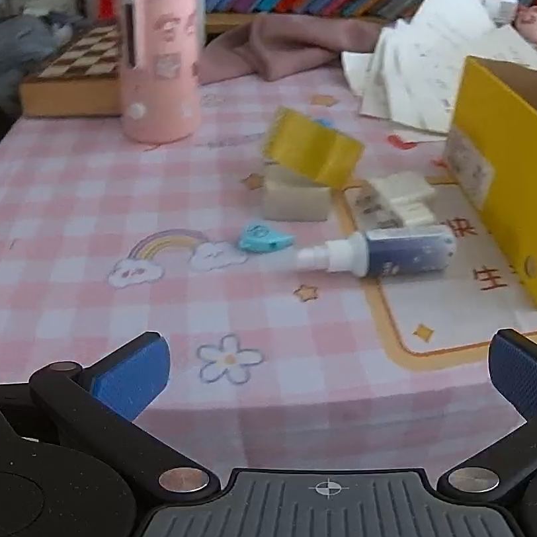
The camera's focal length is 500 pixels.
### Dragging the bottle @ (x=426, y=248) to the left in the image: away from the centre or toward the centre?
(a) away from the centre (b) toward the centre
(b)

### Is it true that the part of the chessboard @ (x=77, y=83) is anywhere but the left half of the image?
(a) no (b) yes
(a)

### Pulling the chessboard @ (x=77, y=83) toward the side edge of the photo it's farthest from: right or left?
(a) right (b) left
(a)

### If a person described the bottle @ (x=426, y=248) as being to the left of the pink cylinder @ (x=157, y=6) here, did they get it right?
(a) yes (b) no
(b)

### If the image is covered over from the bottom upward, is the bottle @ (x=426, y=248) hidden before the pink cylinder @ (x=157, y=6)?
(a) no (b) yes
(b)

